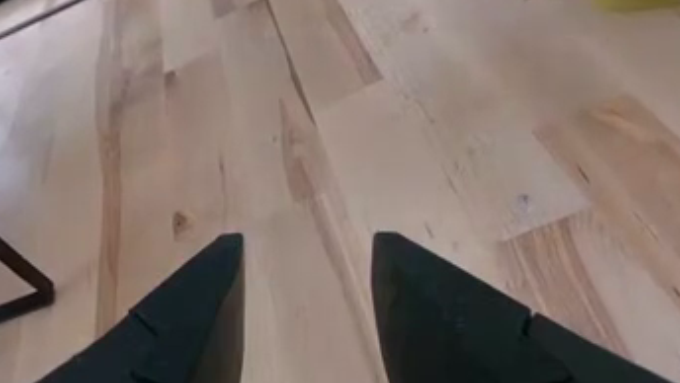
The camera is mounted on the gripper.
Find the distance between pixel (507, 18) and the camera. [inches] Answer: 13.8 in
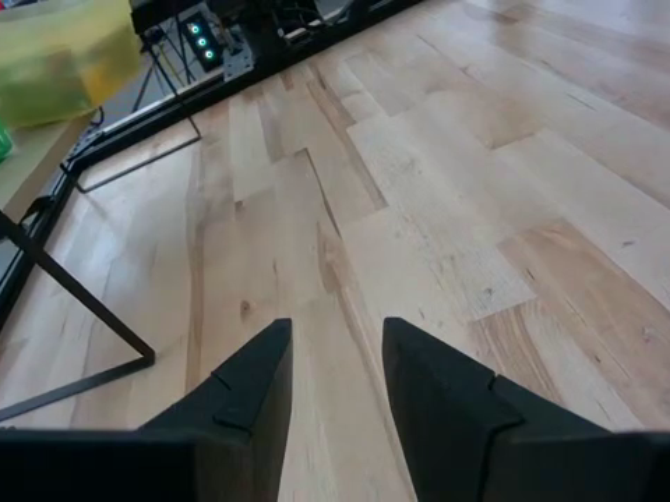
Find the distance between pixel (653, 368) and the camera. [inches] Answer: 8.1 in
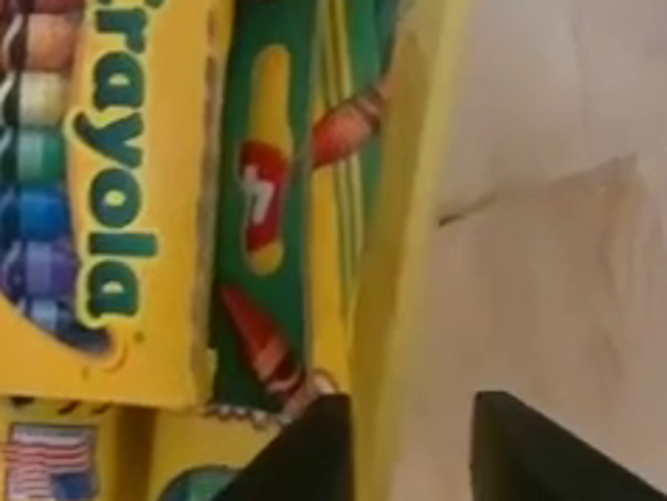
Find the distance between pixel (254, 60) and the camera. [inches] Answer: 5.1 in
